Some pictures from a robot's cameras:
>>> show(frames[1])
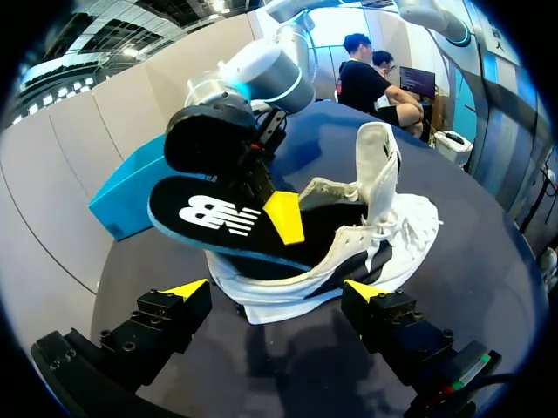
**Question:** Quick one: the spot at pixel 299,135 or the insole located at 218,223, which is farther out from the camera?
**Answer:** The spot at pixel 299,135

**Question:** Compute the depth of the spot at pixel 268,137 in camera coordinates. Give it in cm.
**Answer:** 16.1cm

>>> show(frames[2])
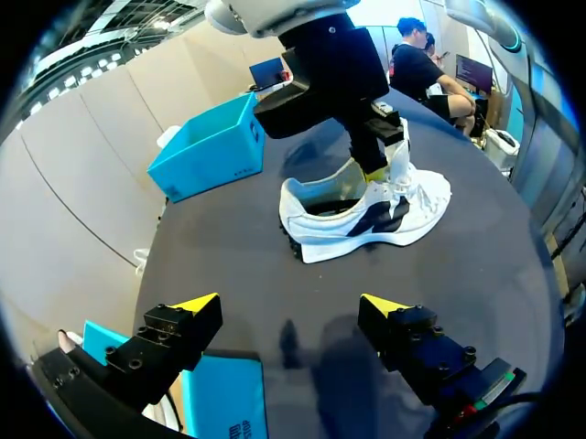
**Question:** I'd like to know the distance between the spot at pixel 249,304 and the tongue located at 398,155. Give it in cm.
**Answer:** 28.4cm

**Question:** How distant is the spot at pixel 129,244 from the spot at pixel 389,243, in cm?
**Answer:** 180.5cm

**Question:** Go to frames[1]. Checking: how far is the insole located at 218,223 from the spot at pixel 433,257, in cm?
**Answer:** 27.5cm

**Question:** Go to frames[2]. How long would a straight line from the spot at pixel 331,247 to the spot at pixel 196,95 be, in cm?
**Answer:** 279.3cm

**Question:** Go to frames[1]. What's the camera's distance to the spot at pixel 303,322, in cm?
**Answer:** 18.1cm

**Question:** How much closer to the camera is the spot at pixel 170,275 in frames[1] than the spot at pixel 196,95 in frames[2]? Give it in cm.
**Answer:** 169.4cm

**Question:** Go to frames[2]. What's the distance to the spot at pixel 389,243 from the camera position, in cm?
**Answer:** 27.2cm

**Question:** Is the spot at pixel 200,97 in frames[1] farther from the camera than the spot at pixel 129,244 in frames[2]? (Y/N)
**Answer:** N

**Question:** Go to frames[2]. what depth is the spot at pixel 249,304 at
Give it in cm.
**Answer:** 27.5cm

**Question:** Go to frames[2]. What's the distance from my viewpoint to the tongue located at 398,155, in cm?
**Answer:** 17.8cm

